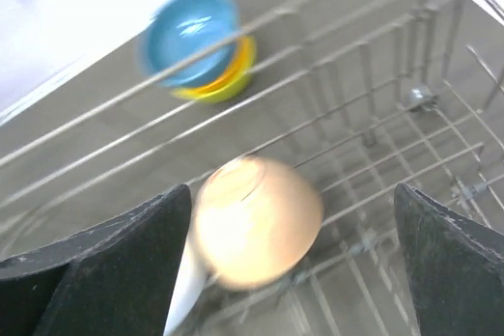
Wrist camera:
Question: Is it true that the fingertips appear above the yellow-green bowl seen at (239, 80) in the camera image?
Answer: no

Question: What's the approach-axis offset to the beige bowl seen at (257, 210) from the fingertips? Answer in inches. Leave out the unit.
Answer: 2.7

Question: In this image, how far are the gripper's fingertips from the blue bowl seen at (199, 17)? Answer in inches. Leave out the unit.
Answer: 13.8

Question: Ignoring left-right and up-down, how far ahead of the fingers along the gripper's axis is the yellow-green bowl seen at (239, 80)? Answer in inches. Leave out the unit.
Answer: 10.2

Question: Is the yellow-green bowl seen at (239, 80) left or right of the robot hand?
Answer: left

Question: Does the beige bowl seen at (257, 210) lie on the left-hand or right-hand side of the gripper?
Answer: left

